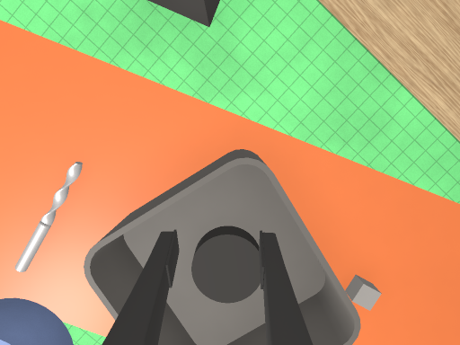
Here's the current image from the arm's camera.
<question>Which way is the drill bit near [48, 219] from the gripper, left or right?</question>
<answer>left</answer>
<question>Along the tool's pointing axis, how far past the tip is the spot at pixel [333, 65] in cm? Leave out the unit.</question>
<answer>15.0</answer>
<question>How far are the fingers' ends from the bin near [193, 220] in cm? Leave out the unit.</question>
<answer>11.8</answer>
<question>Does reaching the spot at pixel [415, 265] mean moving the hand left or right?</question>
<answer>right</answer>
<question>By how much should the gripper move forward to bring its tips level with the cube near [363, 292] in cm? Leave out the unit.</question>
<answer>5.9</answer>
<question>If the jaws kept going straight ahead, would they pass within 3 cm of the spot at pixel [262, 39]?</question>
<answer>no</answer>
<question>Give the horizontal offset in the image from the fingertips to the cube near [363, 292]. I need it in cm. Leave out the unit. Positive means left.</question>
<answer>-11.0</answer>
